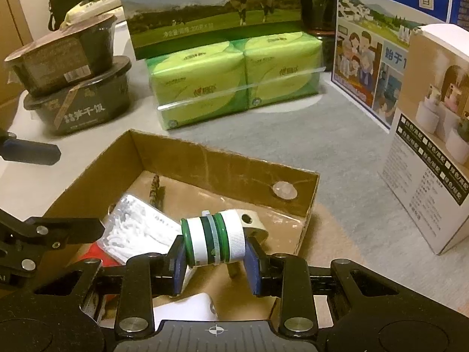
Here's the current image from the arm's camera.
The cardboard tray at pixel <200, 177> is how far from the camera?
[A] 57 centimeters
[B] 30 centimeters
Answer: B
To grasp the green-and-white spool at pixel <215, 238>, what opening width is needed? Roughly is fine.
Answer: 3 centimeters
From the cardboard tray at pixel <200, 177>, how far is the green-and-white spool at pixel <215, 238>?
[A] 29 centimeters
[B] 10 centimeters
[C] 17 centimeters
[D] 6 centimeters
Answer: C
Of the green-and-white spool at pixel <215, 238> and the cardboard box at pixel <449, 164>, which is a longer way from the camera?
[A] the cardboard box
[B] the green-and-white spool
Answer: A
